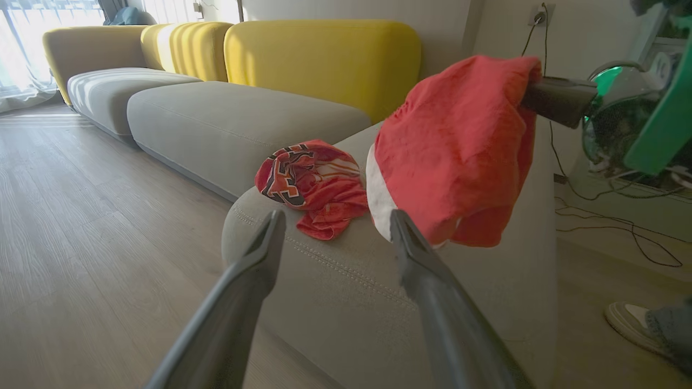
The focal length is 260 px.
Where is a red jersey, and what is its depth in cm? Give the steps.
Position in the image: (311, 183)
Edges: (279, 149), (353, 218)
Size in the image = sqrt((353 - 279)**2 + (218 - 149)**2) = 101 px
Real size ~ 16.5 cm
Depth = focal length * real size / size in the image = 260 * 16.5 / 101 = 42.5 cm
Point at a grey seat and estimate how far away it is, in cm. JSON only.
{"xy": [335, 292], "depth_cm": 37.9}
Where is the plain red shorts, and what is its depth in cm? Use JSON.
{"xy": [460, 151], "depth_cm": 16.9}
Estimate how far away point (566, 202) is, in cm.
121.5
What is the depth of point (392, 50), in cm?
108.8
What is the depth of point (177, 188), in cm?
120.6
